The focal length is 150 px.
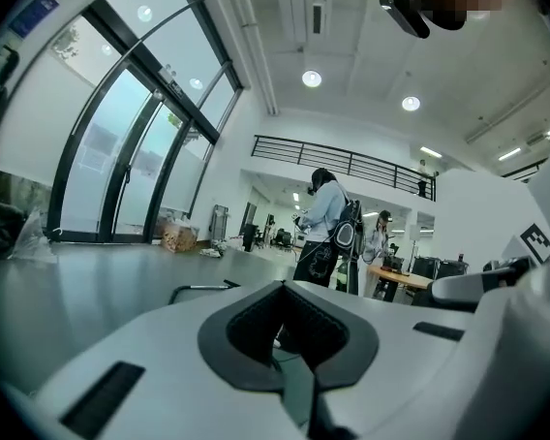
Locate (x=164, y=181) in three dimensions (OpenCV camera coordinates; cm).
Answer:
(-203.5, -66.6, 229.6)

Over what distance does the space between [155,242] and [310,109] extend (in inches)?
234.53

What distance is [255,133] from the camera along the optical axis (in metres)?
4.513

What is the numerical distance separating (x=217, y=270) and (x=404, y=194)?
5413mm

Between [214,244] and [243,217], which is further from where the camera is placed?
[243,217]

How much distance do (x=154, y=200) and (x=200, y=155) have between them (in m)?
1.451

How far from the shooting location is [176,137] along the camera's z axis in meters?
2.243

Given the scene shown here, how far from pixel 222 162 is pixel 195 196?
1079 mm

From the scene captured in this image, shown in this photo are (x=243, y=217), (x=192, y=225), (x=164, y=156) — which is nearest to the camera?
(x=164, y=156)

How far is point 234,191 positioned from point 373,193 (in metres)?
4.243

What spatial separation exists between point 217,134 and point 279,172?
80.16 inches

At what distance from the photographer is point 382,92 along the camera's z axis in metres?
3.022

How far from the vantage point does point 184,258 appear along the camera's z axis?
7.752ft

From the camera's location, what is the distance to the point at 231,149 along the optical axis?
365.0 cm

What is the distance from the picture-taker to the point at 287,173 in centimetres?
423.5

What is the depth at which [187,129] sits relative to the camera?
2.324m

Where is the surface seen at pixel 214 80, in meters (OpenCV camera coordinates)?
(-1.431, -3.102, 2.389)

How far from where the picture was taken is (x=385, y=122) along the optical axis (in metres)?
3.731

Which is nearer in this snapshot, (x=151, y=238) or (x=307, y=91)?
(x=151, y=238)

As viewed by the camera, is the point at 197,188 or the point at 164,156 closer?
the point at 164,156

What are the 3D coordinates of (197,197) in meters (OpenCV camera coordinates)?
(-1.852, -0.520, 3.254)

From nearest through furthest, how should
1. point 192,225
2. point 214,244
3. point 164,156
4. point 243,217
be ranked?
1. point 164,156
2. point 192,225
3. point 214,244
4. point 243,217

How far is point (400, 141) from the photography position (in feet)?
12.509
